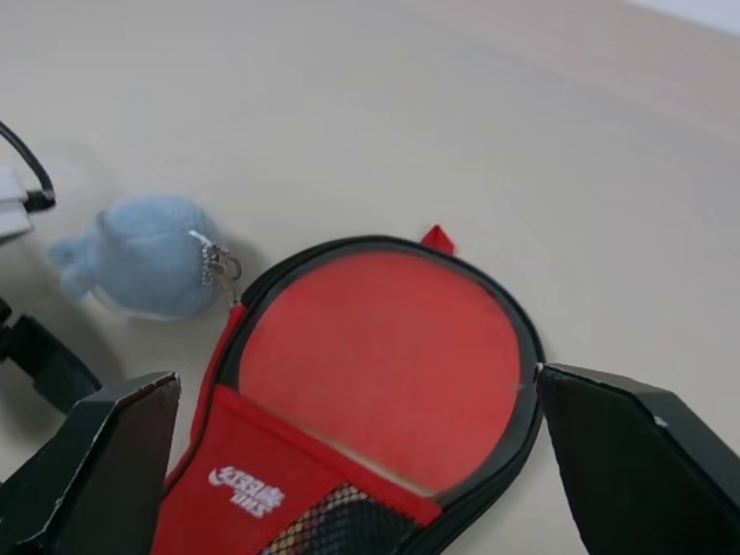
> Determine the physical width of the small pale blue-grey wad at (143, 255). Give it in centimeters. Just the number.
7.8
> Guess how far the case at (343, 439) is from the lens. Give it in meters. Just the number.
0.271
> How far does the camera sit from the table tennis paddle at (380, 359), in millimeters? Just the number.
297
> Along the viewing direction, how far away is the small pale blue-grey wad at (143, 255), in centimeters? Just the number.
29.1
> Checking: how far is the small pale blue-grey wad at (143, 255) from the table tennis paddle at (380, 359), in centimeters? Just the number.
14.0
